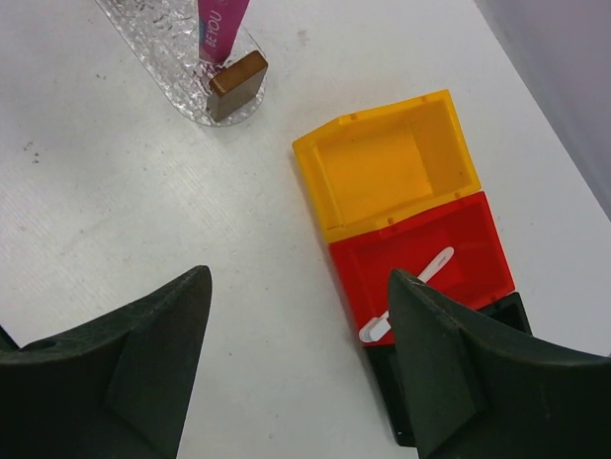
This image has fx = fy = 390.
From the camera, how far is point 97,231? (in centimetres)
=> ~39.4 centimetres.
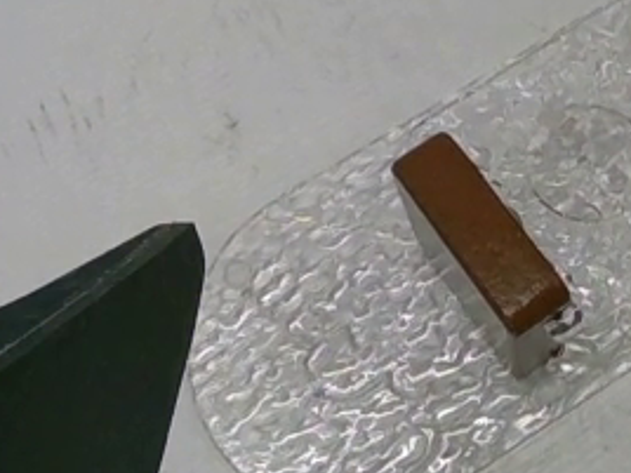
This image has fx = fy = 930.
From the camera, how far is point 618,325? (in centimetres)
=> ~30.2 centimetres.
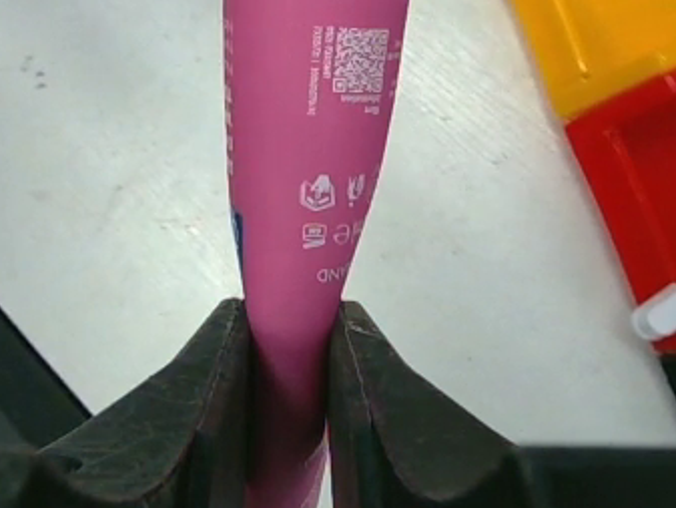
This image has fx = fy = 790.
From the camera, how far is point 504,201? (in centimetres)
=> ~42.6 centimetres.
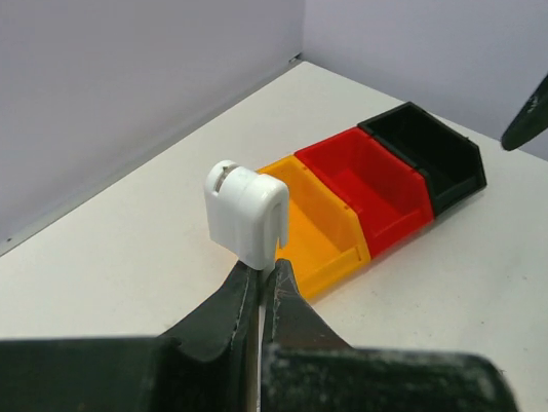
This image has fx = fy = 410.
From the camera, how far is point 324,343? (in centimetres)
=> ~7.0 centimetres.
